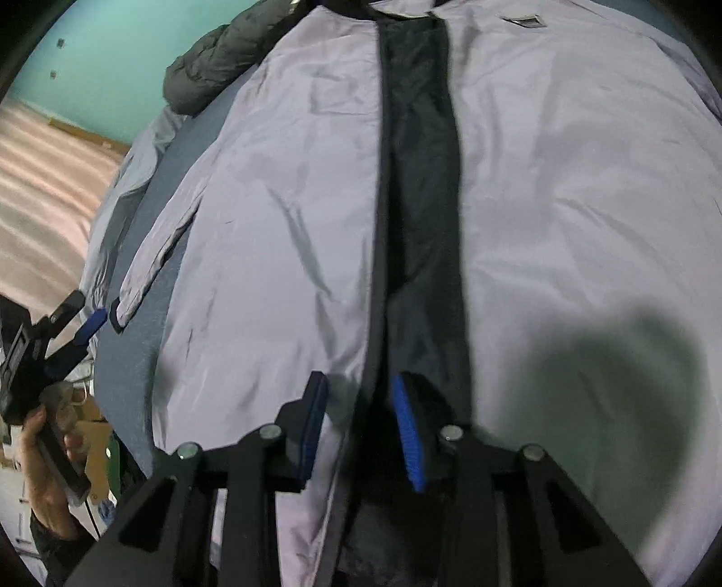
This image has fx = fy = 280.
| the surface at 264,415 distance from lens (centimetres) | 13.9 |
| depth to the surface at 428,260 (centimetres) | 12.1 |
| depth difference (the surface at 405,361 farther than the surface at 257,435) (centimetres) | 3.7 |
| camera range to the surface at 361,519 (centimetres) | 9.9 |
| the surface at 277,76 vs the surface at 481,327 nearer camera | surface at 481,327 |
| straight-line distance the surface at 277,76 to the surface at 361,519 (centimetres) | 44.1 |
